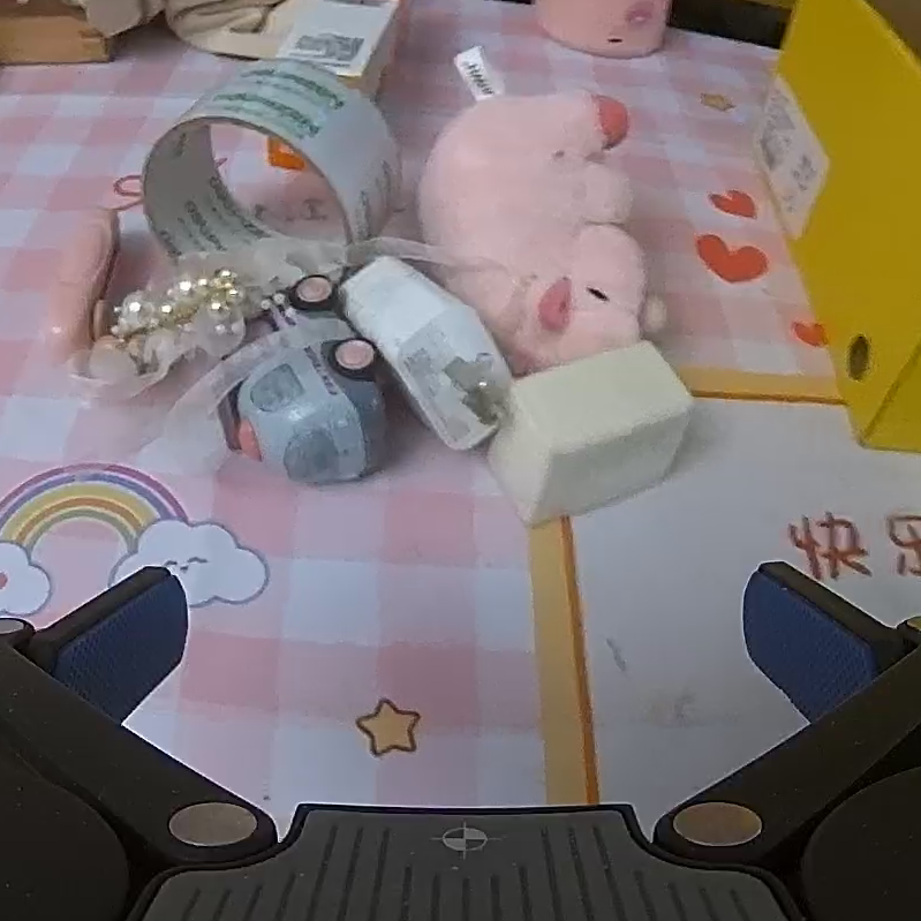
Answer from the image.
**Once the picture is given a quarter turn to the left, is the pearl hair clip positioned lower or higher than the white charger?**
Lower.

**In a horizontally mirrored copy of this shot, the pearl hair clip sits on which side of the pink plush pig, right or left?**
Right.

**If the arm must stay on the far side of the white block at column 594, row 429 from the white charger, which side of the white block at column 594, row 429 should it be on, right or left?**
Right.

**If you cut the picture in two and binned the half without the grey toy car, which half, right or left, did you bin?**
Right.

